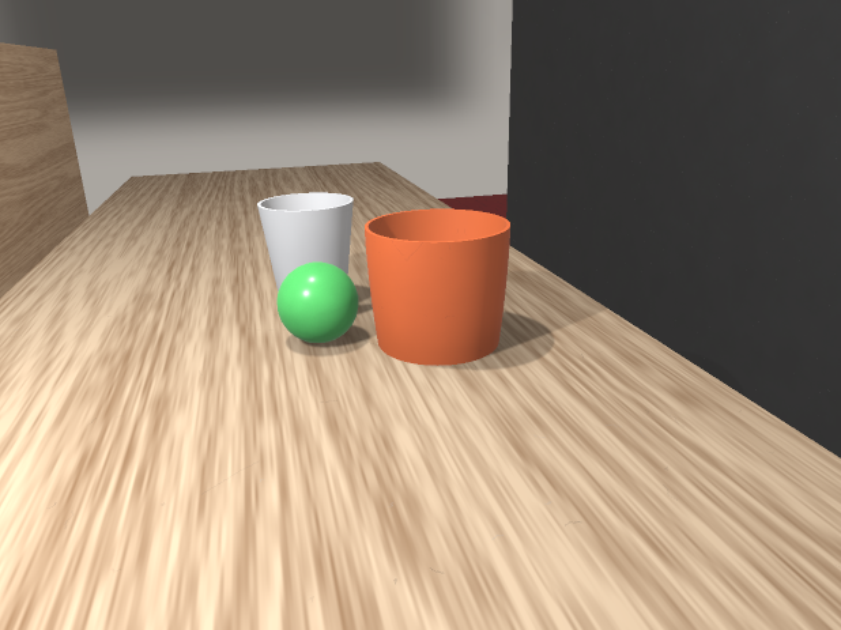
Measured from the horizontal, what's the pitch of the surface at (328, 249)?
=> 83°
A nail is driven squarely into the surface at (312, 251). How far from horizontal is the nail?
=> 7°
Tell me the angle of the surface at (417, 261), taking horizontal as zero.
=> 88°
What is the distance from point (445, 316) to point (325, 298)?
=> 96 millimetres
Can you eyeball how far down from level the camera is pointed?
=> 21°
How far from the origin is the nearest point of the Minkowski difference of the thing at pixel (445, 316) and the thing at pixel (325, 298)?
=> 11 millimetres
